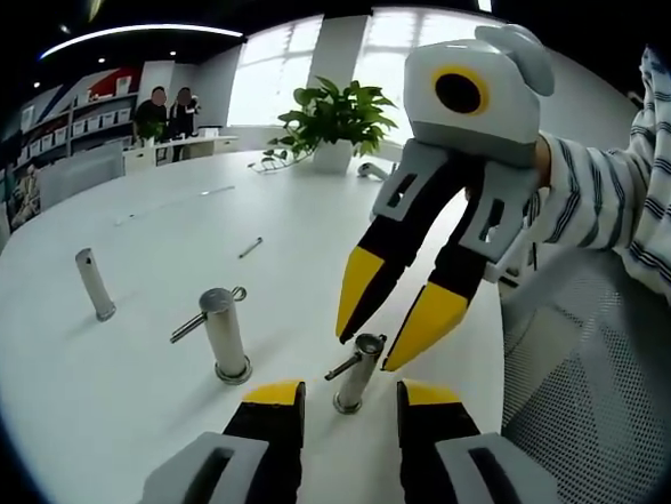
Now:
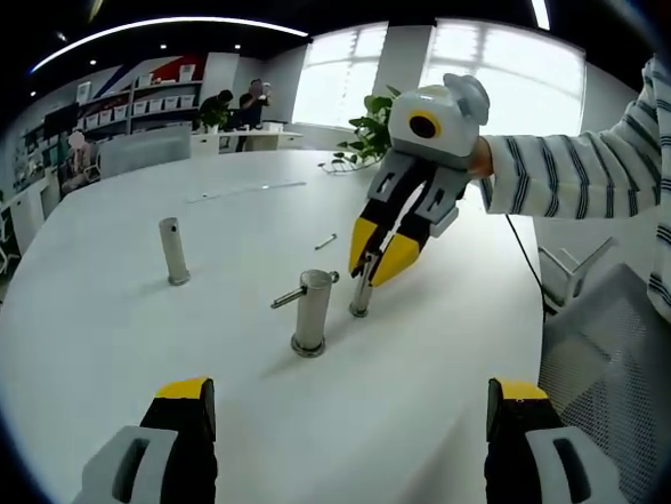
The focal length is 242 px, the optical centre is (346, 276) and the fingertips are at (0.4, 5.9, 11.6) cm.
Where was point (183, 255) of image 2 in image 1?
[104, 288]
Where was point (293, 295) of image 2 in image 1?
[193, 323]
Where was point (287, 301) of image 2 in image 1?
[186, 331]
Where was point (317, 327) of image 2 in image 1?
[236, 351]
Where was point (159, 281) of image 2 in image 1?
[88, 317]
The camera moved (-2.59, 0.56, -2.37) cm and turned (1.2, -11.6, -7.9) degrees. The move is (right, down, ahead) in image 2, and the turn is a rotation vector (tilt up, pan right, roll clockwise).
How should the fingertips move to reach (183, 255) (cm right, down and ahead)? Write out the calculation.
In image 1: (104, 288)
Lens distortion: too large to triangulate
Depth ≈ 19.9 cm
Right of the camera ≈ -16.2 cm
Down from the camera ≈ -2.1 cm
From the fingertips = (right, down, depth) - fingertips = (-16.2, -2.1, 19.9) - (0.4, 5.9, 11.6) = (-16.6, -8.0, 8.3) cm
If I closed now, would that point be between the fingertips? no
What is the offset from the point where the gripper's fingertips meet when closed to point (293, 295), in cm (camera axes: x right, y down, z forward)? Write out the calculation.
In image 1: (193, 323)
Lens distortion: too large to triangulate
Depth ≈ 13.5 cm
Right of the camera = (x - centre x) * depth / focal length = (293 - 346) * 13.5 / 242 = -3.0 cm
Down from the camera = (y - centre y) * depth / focal length = (295 - 276) * 13.5 / 242 = 1.1 cm
From the fingertips = (right, down, depth) - fingertips = (-3.0, 1.1, 13.5) - (0.4, 5.9, 11.6) = (-3.4, -4.8, 1.9) cm
If I closed now, would that point be between the fingertips? no
